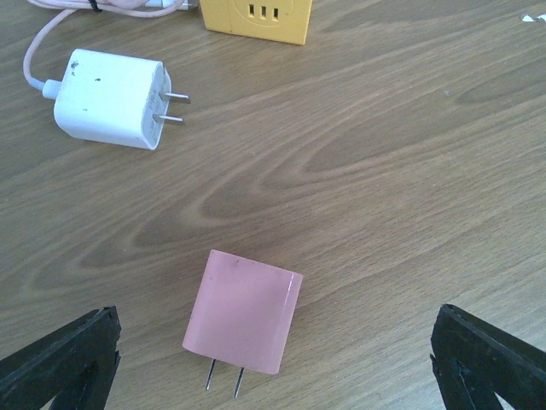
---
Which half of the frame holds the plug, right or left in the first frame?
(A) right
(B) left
(B)
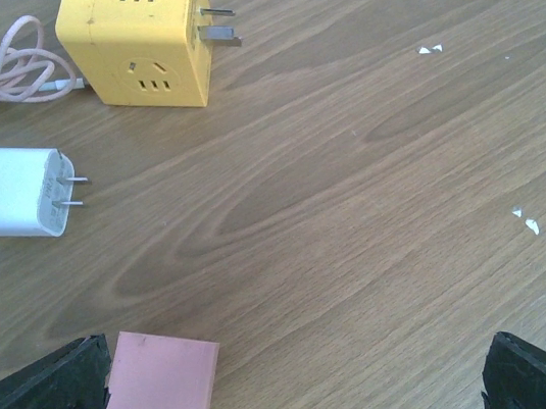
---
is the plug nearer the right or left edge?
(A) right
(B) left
(B)
